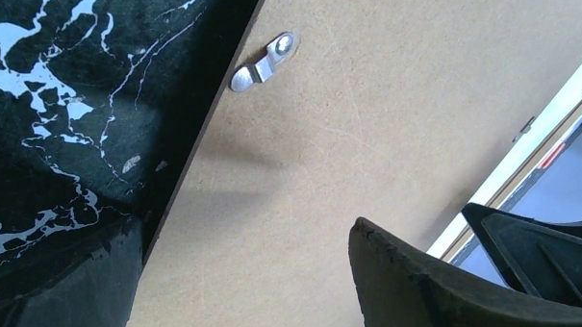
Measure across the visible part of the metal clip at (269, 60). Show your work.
True size ≈ 2.5 cm
Edge pixels: (233, 91), (295, 38)
Size in the image = √((295 − 233)² + (91 − 38)²) = 82 px
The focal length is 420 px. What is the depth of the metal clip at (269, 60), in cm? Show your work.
Depth = focal length × true size / size in the image = 420 × 2.5 / 82 = 12.8 cm
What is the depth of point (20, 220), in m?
0.119
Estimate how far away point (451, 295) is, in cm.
7.5
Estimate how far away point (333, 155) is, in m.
0.182
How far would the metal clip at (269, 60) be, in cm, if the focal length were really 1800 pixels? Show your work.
Depth = focal length × true size / size in the image = 1800 × 2.5 / 82 = 54.9 cm
